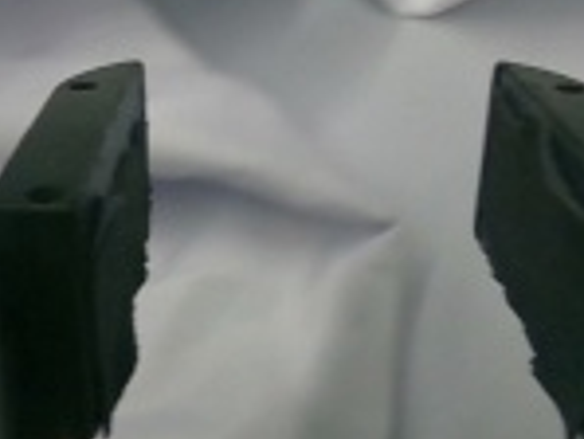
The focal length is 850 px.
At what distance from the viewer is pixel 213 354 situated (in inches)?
5.78

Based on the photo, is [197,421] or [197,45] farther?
[197,45]

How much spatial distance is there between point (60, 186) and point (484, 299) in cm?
8.8

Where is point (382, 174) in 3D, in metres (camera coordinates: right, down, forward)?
(0.017, -0.009, 0.160)

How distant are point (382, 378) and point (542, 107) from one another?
0.061 meters

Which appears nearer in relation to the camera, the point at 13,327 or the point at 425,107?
the point at 13,327

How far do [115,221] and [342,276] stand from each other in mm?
70

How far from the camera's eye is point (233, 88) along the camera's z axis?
0.167 m

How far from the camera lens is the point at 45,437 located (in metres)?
0.082

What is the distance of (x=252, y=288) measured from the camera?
0.498ft

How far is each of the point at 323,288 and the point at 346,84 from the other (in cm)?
4.4

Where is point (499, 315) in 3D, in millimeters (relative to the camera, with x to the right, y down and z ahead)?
(35, 16, 146)

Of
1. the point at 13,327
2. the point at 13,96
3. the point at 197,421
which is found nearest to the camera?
the point at 13,327

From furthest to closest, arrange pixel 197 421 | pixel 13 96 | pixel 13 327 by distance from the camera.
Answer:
pixel 13 96 > pixel 197 421 > pixel 13 327

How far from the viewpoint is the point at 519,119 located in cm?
9.9

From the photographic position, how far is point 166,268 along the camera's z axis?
155mm

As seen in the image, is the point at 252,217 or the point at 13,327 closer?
the point at 13,327

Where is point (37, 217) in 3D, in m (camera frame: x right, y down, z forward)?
(-0.023, 0.000, 0.076)

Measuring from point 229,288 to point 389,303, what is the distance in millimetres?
28

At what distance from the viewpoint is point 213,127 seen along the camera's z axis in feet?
0.523

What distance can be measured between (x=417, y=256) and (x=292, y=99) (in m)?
0.041

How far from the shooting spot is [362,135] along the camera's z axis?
164mm

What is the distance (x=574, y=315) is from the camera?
8.6cm
